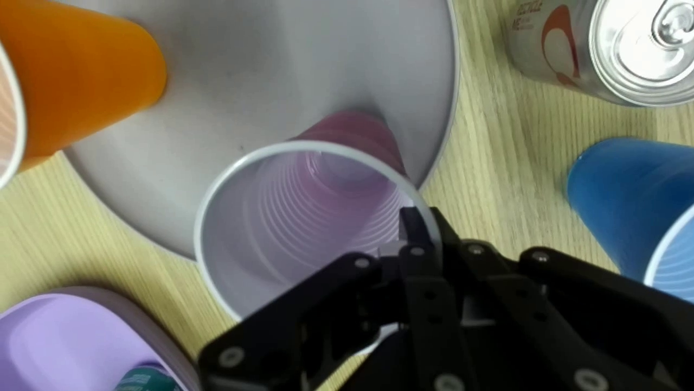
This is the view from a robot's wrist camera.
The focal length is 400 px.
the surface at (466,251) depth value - 0.130 m.
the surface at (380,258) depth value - 0.131 m.
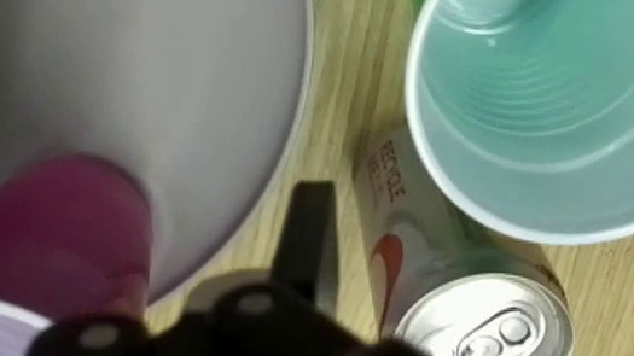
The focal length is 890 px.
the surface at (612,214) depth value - 0.225 m.
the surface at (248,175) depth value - 0.336 m.
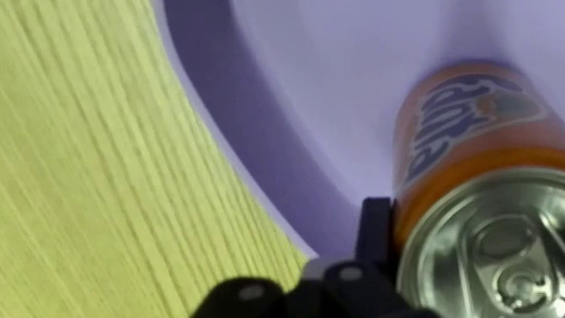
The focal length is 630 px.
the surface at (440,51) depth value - 0.215 m.
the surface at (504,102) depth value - 0.165 m.
